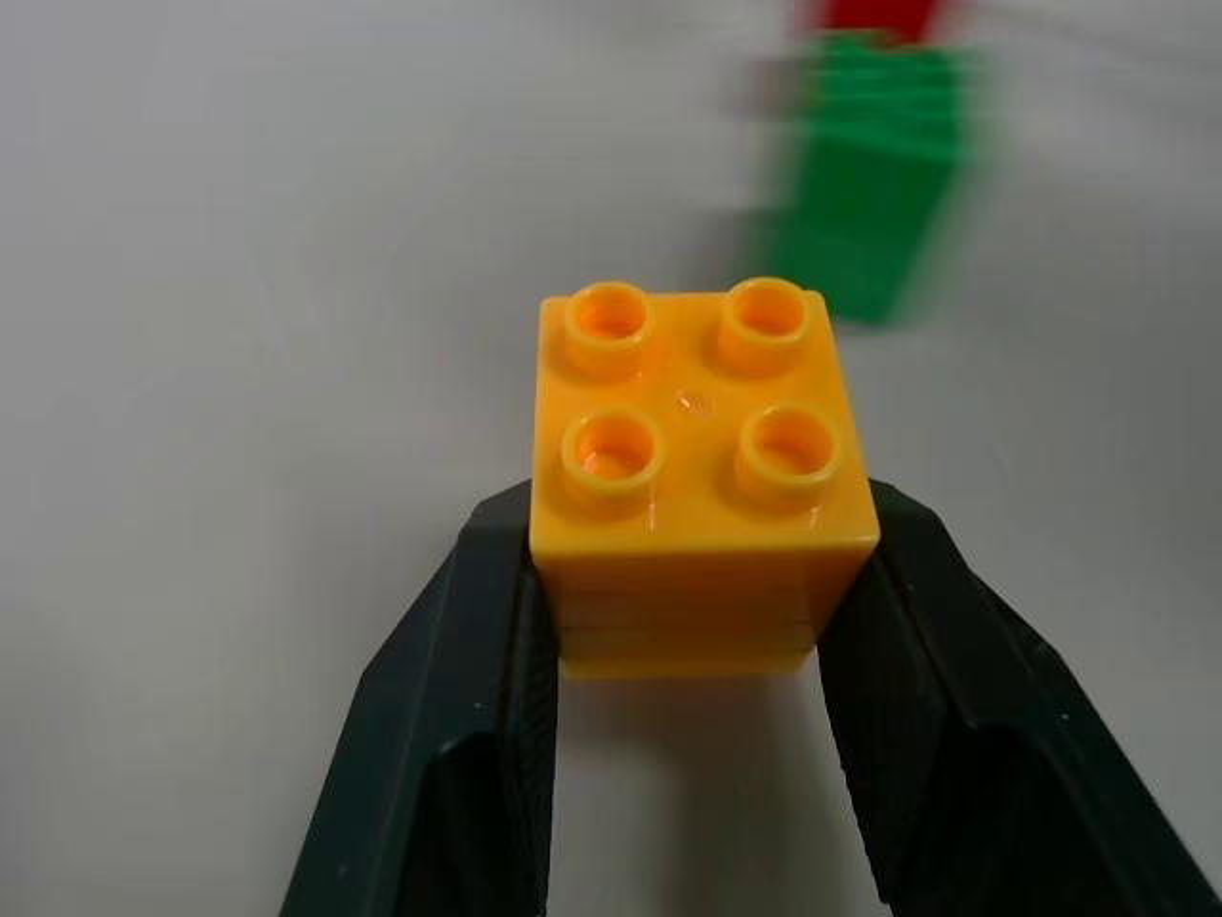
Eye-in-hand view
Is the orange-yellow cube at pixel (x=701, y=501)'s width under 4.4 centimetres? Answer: Yes.
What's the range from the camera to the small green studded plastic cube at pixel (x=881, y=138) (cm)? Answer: About 11.9 centimetres from the camera.
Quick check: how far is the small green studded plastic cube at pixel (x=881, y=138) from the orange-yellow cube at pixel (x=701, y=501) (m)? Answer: I get 0.079 metres.
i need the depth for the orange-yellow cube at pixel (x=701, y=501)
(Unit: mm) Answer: I'd estimate 74 millimetres.
